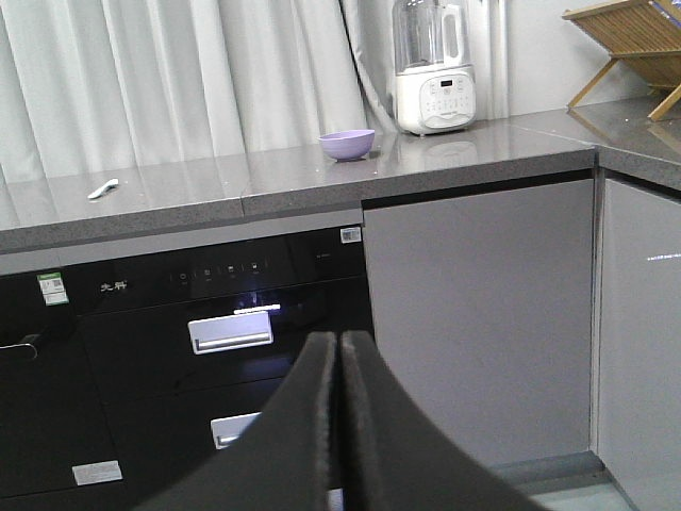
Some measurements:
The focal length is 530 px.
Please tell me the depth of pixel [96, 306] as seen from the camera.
106.8 cm
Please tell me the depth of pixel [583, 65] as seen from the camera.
161.1 cm
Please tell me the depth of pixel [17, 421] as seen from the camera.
112.7 cm
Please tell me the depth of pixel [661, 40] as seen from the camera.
124.8 cm
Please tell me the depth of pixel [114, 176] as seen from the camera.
146.3 cm
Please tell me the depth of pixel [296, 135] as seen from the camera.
161.9 cm
